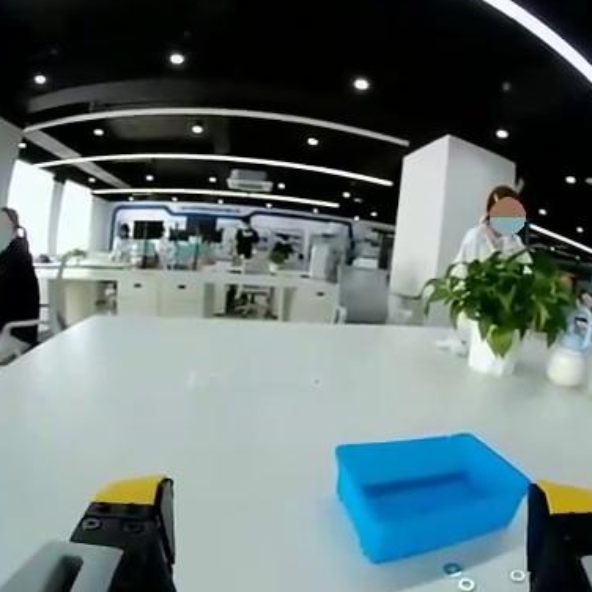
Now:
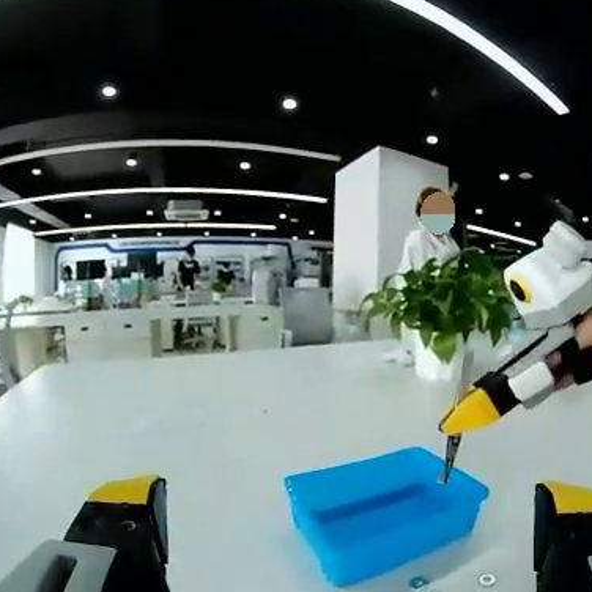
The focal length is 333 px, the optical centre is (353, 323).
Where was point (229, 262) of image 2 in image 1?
[288, 235]
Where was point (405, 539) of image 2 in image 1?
[448, 522]
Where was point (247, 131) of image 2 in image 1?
[316, 108]
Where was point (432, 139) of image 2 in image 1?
[502, 133]
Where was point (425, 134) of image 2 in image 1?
[496, 128]
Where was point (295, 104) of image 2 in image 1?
[366, 85]
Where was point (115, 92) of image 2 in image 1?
[183, 60]
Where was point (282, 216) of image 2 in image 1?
[346, 195]
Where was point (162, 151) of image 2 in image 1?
[228, 121]
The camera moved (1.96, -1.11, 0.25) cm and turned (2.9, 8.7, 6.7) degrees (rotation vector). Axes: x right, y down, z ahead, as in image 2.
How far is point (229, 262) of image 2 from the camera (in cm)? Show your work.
Match in image 1: (288, 235)
Lens distortion: too large to triangulate
Depth by eye ≈ 473.7 cm
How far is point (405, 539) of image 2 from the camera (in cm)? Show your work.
Match in image 1: (448, 522)
Lens distortion: too large to triangulate
Depth by eye ≈ 23.1 cm
